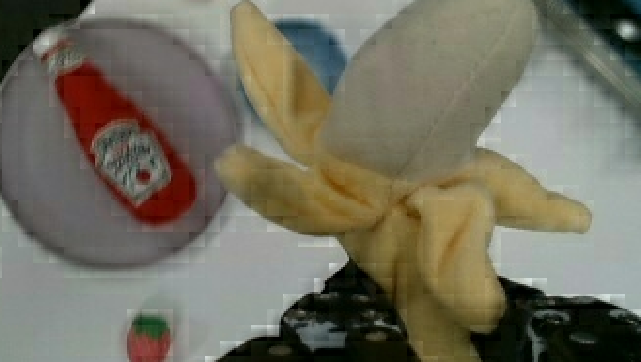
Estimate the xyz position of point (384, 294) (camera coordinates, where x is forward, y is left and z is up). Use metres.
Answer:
(0.141, -0.015, -0.027)

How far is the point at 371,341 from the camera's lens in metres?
0.112

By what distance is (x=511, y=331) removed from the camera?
0.142m

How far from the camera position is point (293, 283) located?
0.613m

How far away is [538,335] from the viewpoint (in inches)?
4.97

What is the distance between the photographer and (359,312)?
0.420ft

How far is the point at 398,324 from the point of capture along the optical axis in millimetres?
125

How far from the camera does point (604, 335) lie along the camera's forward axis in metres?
0.117

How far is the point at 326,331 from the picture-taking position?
119 millimetres

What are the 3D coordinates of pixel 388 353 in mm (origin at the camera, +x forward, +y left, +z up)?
(107, -12, -31)

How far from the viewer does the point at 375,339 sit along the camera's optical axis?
11.3cm
